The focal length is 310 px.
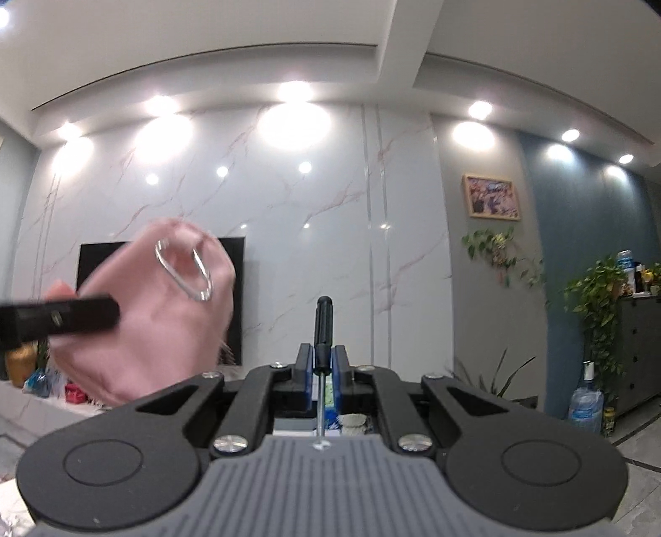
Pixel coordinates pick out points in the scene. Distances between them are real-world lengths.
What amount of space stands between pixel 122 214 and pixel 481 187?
2.501m

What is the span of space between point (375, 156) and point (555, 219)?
4.877 feet

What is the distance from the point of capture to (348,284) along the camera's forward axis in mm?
1787

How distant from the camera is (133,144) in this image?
6.333ft

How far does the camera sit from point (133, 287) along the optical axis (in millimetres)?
135

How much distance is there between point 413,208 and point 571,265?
1.374 meters

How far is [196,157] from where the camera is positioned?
190.9 cm

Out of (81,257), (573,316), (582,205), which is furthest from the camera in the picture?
(582,205)

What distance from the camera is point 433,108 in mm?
2000

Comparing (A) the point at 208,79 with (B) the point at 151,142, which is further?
(B) the point at 151,142

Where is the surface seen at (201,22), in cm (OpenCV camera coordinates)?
(-81.2, -158.8, 141.9)

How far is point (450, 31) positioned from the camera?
150.4cm

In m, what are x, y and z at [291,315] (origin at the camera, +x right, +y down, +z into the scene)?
(-0.219, 0.264, 1.740)

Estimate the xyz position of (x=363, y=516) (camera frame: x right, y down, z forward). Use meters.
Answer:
(0.005, 0.038, 0.037)

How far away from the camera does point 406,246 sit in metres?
1.845

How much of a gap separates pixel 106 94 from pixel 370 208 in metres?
2.267

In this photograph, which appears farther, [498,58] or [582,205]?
[582,205]

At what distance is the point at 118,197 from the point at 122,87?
0.925 meters

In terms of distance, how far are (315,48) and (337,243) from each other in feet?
4.517

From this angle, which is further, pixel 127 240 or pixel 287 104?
pixel 287 104

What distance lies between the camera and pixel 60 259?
1742 millimetres

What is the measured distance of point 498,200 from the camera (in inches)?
76.85

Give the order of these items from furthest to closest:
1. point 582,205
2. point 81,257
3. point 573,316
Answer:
point 582,205
point 573,316
point 81,257
